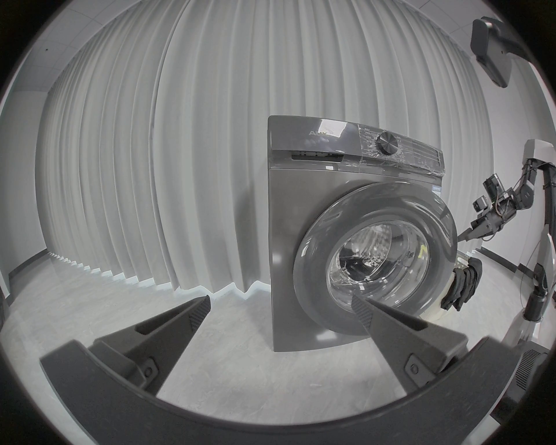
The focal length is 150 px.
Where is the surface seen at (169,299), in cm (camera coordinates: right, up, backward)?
(-70.9, -50.5, -78.7)

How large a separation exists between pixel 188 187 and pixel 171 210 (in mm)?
185

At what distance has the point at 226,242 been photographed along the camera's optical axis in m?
0.838

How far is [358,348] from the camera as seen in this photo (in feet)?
1.687

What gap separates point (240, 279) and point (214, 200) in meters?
0.496

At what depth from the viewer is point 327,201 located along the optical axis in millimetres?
350

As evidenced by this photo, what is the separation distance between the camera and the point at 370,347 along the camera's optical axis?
501 mm

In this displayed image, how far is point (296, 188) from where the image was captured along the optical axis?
338 mm

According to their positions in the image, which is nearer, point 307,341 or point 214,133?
point 307,341

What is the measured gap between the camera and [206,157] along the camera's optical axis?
676 mm

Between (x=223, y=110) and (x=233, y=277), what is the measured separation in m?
0.944

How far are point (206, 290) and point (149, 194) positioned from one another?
0.707 meters

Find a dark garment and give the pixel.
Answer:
(464, 284)

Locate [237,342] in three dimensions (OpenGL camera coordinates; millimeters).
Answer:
(-187, -562, -581)

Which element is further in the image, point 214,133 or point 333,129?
point 214,133

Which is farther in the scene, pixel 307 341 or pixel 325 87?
pixel 325 87

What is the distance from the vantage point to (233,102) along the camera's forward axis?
23.78 inches

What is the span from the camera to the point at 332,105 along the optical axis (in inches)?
27.40
